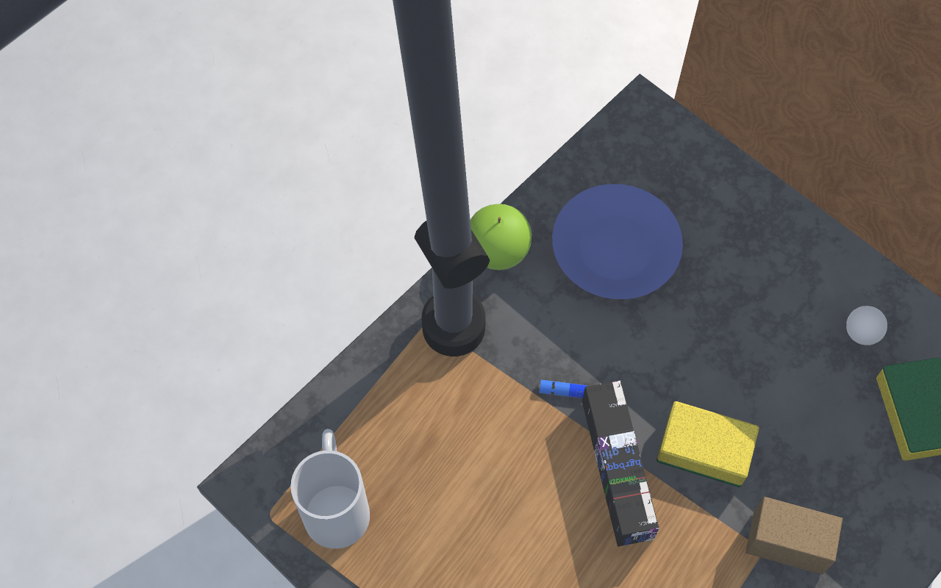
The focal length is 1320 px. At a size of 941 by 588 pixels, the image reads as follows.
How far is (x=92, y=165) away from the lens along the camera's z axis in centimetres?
226.9

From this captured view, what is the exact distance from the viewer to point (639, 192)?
150.3 cm

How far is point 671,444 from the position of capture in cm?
135.6

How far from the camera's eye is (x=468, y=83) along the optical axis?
234.4cm

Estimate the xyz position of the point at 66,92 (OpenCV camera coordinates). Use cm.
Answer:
(-71.7, -35.8, 233.4)

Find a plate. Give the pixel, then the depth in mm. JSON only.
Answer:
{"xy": [617, 241], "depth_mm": 1494}

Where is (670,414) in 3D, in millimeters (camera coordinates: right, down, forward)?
(209, 127, 1378)

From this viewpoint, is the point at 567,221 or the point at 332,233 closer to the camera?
the point at 567,221

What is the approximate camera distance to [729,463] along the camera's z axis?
134.7 centimetres

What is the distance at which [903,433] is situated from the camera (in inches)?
53.92

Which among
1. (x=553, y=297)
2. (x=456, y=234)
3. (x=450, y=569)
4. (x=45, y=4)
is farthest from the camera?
(x=553, y=297)

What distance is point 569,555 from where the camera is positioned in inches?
52.74

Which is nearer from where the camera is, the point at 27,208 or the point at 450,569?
the point at 450,569

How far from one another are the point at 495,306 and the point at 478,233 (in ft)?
0.287

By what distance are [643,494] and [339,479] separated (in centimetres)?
31.0

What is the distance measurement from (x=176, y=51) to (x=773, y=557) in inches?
59.58

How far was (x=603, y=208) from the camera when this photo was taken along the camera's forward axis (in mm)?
1507

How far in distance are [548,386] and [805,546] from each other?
1.014 ft
